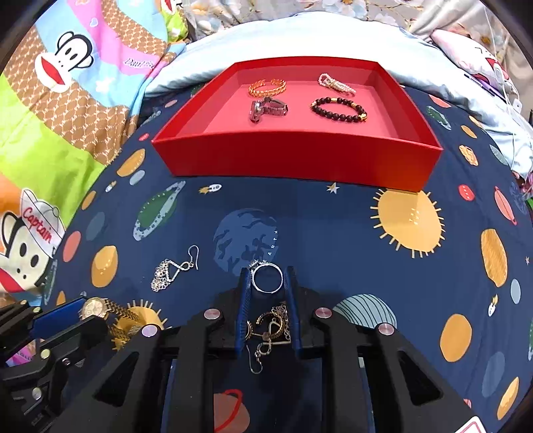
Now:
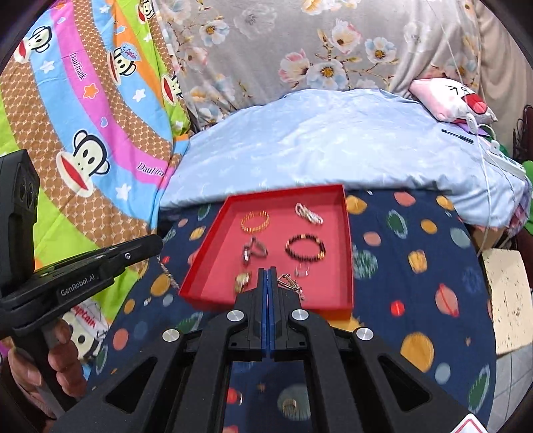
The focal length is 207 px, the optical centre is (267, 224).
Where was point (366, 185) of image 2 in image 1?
[400, 78]
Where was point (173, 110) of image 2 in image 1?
[171, 18]
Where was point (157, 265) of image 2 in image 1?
[131, 146]
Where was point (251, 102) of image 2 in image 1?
[257, 17]
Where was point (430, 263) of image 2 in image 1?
[480, 162]
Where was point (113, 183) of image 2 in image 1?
[94, 76]
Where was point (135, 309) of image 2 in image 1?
[94, 201]
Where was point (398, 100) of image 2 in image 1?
[418, 41]
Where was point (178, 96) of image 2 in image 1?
[178, 5]
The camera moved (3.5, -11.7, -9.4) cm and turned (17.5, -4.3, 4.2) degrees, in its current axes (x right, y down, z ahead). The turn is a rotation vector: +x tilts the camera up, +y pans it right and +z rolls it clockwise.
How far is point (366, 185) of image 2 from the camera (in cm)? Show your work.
Same point in image 1: (400, 78)
Lens distortion: too large to triangulate
Depth by eye ≈ 39.0 cm
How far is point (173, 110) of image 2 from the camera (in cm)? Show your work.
Same point in image 1: (171, 18)
Lens distortion: too large to triangulate
Depth by eye ≈ 85.6 cm
